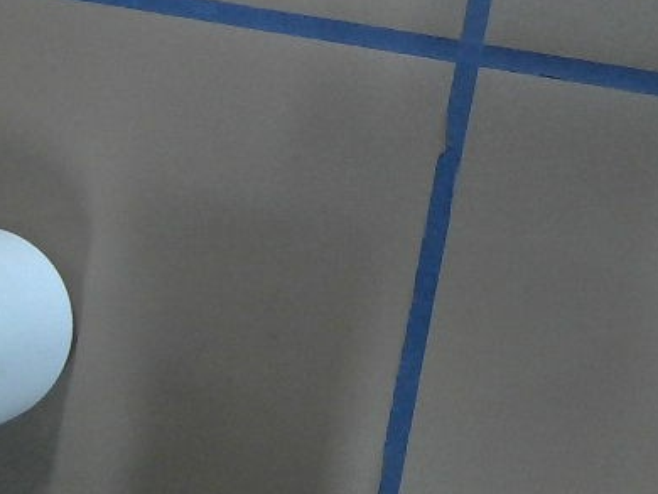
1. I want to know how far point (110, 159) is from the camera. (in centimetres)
35.8
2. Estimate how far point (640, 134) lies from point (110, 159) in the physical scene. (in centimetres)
23.6
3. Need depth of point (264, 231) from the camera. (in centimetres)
35.1
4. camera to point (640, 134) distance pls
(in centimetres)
33.2
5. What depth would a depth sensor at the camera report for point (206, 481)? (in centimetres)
35.5
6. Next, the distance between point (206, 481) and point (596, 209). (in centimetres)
21.0
